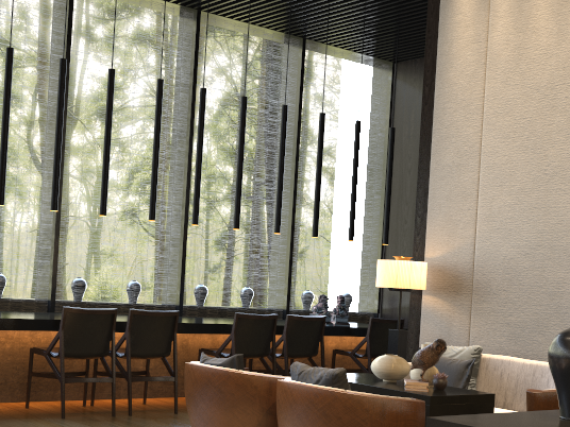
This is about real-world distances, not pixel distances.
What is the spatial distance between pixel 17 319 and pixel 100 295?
2.28 meters

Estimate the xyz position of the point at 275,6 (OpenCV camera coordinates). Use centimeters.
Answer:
(-10, -214, 998)

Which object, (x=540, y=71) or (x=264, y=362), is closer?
(x=540, y=71)

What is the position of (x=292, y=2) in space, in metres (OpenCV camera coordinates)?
(0.07, -2.14, 9.77)

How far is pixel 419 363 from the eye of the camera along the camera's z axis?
5497 mm

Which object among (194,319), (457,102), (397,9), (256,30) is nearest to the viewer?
(457,102)

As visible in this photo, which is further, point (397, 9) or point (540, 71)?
point (397, 9)

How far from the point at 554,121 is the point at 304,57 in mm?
4848

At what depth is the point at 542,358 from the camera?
6.54 m

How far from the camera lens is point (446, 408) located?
17.5 feet

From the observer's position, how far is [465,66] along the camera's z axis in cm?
732

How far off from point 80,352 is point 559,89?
3.92 meters

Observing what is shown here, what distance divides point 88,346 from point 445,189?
9.76ft

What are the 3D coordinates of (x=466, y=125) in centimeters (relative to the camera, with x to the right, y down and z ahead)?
(135, -65, 725)

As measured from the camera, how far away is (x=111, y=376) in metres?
7.08

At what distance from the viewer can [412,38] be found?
10.9m

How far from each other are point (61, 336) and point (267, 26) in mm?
5101

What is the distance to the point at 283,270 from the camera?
35.8ft

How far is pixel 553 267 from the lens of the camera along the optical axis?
21.5 feet

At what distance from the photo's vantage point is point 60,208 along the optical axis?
354 inches

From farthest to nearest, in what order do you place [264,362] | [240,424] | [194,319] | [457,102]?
1. [194,319]
2. [264,362]
3. [457,102]
4. [240,424]

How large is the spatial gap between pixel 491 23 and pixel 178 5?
3.92 m

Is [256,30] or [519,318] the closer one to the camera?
[519,318]
